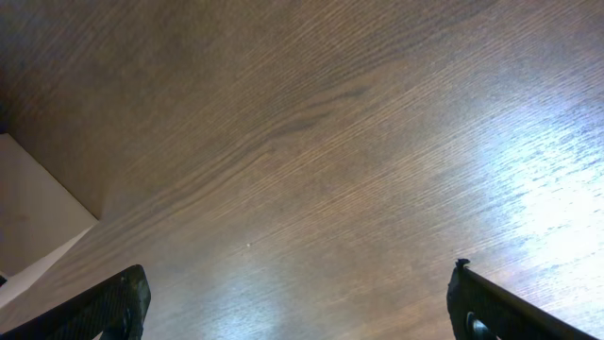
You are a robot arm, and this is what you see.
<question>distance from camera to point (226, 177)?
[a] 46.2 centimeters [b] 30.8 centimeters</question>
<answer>[b] 30.8 centimeters</answer>
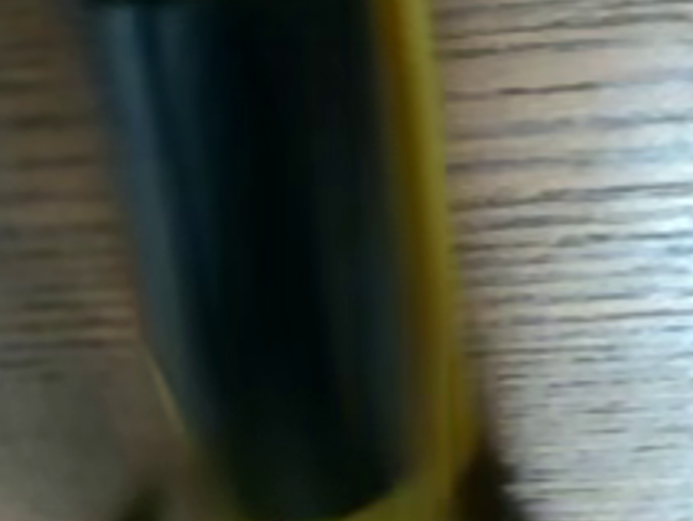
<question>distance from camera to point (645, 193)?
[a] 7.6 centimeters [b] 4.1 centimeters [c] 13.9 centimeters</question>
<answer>[a] 7.6 centimeters</answer>
